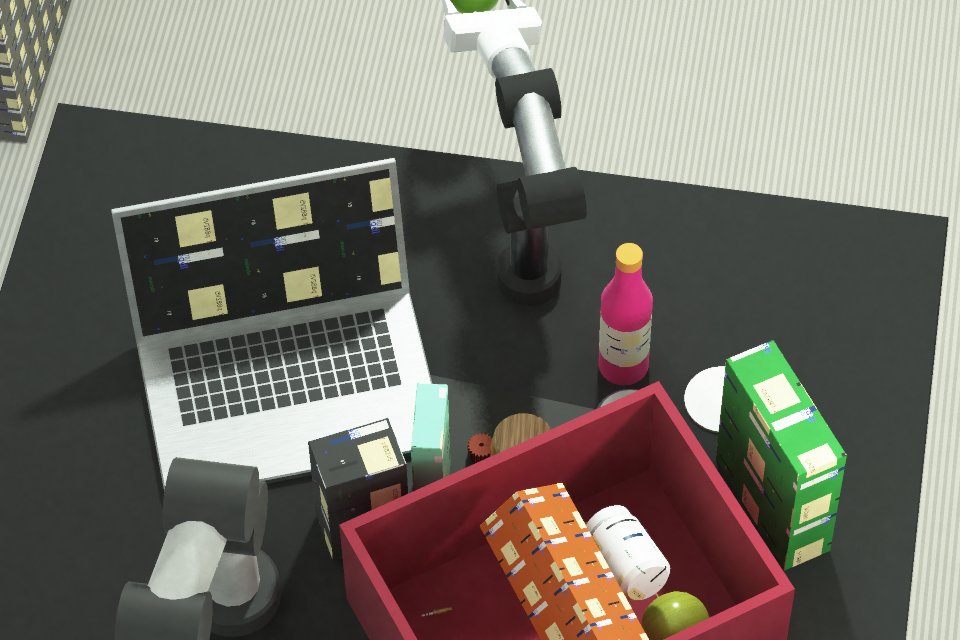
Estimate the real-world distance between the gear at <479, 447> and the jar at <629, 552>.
0.30 meters
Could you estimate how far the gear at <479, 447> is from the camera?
3.54 meters
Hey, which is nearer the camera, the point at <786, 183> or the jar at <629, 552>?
the jar at <629, 552>
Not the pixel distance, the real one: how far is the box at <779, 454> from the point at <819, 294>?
0.41 meters
